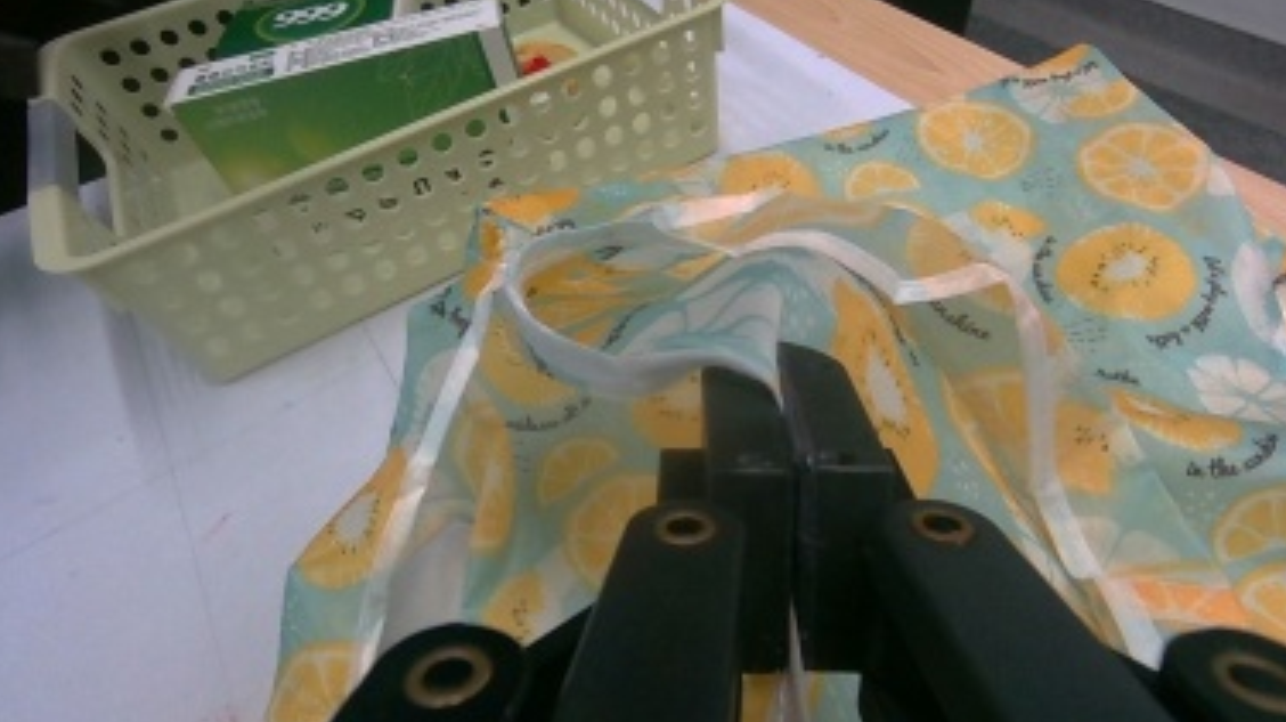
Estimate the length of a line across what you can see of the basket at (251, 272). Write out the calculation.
True size ≈ 28.4 cm
Edge pixels: (35, 245), (719, 17)
Size in the image = sqrt((719 - 35)^2 + (245 - 17)^2) = 721 px
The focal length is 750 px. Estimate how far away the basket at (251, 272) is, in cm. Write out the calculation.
Depth = focal length * true size / size in the image = 750 * 28.4 / 721 = 29.5 cm
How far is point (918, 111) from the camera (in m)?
0.346
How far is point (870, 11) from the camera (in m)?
0.508
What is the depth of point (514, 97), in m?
0.305
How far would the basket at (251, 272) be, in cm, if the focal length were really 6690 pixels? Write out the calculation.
Depth = focal length * true size / size in the image = 6690 * 28.4 / 721 = 263.5 cm
